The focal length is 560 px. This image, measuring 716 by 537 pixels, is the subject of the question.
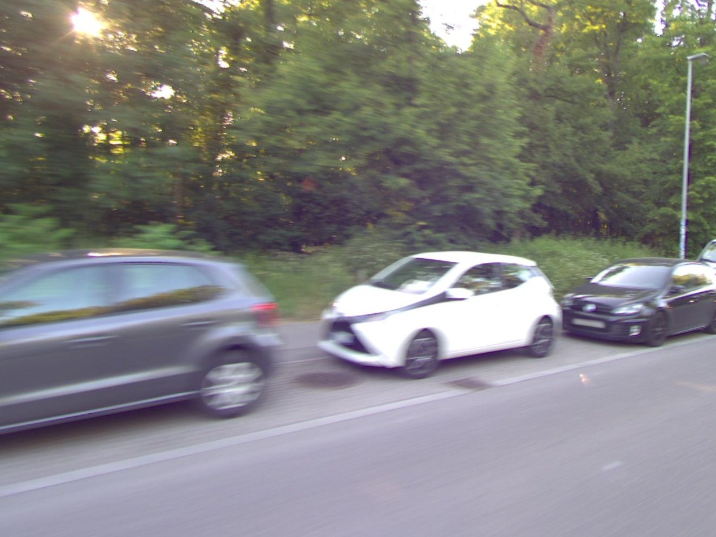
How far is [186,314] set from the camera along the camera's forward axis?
497 centimetres

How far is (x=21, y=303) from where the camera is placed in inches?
219

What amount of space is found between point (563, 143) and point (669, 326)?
11.2 metres

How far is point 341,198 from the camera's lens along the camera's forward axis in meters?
21.5

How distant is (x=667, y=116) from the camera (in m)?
22.8

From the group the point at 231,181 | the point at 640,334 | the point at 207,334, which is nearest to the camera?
the point at 207,334

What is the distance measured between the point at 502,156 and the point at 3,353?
12.7 metres

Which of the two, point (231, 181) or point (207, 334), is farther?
point (231, 181)

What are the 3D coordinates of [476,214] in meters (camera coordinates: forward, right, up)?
(14.16, 3.06, 1.33)

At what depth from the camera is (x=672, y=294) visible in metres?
9.35

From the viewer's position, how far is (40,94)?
9344mm

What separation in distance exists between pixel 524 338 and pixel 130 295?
5181mm

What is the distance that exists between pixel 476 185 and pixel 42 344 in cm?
940

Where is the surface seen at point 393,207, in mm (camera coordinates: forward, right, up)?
(12636, 811, 1342)

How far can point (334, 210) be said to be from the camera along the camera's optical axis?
20911 millimetres

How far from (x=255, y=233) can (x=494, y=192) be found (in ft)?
31.5

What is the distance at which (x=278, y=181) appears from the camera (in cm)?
2165

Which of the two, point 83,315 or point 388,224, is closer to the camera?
point 83,315

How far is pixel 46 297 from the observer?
18.5 ft

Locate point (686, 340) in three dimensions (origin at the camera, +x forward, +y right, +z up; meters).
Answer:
(9.51, 5.84, -1.22)

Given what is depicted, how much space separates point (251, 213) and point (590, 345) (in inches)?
554

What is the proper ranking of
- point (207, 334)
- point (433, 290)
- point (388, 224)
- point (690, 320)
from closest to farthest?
point (207, 334)
point (433, 290)
point (690, 320)
point (388, 224)

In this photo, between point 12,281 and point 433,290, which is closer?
point 12,281
